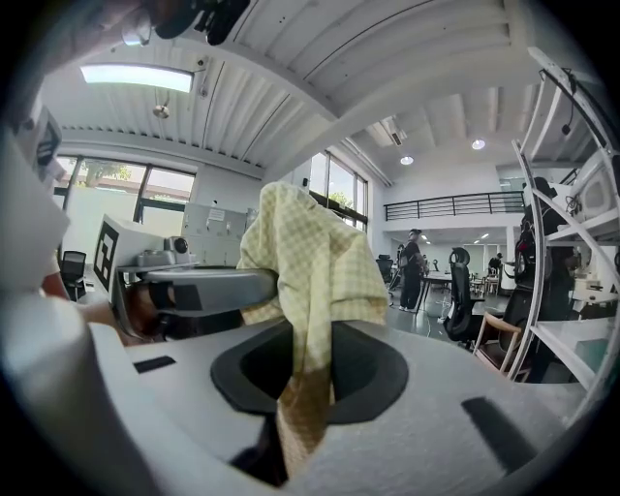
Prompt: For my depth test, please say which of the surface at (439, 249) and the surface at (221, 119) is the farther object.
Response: The surface at (439, 249).

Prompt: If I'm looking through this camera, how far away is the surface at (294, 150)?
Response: 1.87 meters.

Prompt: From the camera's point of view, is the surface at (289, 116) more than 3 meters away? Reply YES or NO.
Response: NO.

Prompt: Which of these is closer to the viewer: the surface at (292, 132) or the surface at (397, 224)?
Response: The surface at (292, 132).

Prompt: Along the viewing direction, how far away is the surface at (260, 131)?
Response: 1.70 meters.

